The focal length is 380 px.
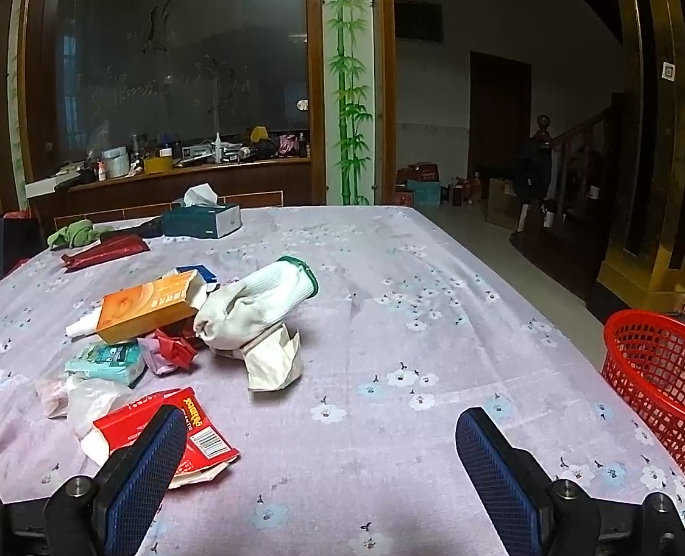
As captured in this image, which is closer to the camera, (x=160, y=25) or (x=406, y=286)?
(x=406, y=286)

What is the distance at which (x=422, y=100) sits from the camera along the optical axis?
427.1 cm

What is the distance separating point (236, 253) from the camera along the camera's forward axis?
0.59m

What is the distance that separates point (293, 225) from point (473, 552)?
668mm

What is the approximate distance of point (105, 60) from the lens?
1.11 m

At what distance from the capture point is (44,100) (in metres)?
1.10

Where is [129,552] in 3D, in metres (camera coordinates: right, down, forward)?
(-0.045, 0.058, 0.054)

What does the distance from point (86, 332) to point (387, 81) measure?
1.19 meters

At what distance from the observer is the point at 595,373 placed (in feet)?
0.92

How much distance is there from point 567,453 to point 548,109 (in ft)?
17.73

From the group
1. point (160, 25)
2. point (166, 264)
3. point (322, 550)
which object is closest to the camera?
point (322, 550)

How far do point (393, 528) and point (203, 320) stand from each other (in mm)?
190

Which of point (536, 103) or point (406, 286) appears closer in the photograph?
point (406, 286)

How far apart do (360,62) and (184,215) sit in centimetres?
96.1

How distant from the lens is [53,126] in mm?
1194

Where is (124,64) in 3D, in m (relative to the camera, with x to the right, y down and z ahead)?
(-0.843, -0.875, 1.129)

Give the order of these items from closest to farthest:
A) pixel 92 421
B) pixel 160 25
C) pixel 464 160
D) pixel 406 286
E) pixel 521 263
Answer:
pixel 92 421 < pixel 406 286 < pixel 160 25 < pixel 521 263 < pixel 464 160

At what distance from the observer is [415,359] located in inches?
12.66

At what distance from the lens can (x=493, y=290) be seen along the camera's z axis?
439 mm

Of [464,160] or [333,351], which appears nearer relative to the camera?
[333,351]

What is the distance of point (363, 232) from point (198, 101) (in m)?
0.97

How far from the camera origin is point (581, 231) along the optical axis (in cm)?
258.7

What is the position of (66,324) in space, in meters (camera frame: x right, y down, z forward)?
(-0.341, 0.051, 0.370)
